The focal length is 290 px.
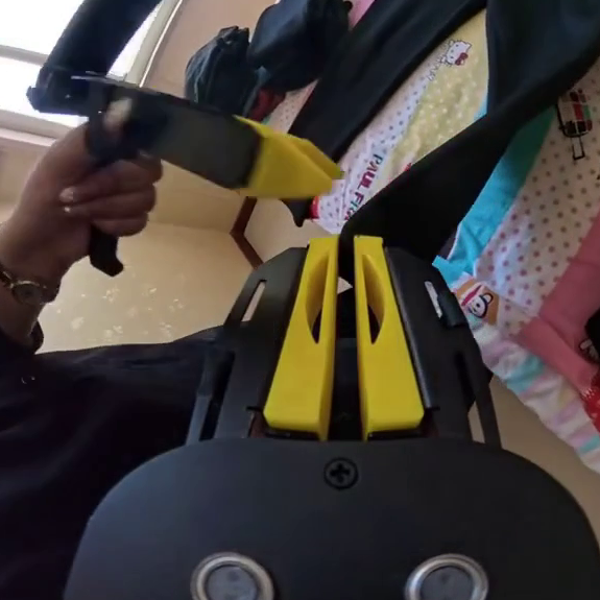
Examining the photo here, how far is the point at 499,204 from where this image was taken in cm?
32.5

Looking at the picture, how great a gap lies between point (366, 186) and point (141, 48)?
157.9cm

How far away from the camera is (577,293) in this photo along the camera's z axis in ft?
0.809

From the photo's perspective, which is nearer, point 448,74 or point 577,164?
point 577,164

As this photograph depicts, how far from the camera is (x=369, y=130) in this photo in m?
0.481

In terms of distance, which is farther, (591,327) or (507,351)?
(507,351)

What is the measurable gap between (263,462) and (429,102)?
1.764 feet

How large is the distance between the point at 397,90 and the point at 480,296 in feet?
1.326

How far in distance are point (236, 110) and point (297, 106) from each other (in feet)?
0.657

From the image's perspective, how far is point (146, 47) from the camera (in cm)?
105.9

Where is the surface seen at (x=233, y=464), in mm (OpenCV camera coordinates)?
(-14, 32, 53)

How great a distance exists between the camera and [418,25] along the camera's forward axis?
0.362m

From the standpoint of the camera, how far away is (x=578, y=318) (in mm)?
242

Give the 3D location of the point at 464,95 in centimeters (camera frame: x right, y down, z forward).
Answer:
(25.7, -31.8, 33.5)

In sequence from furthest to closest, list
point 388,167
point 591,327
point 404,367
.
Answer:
point 388,167 → point 591,327 → point 404,367

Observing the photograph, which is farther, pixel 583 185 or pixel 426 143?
pixel 426 143

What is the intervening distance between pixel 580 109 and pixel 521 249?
8.90 inches

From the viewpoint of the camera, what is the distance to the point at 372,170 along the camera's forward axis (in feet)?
1.582

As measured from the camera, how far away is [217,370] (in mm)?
77

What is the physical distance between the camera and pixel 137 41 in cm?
103.9

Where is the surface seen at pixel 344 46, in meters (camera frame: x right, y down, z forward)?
(0.088, -0.588, 0.509)

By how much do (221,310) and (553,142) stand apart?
1528mm

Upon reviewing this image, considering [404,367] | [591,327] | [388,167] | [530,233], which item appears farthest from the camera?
[388,167]
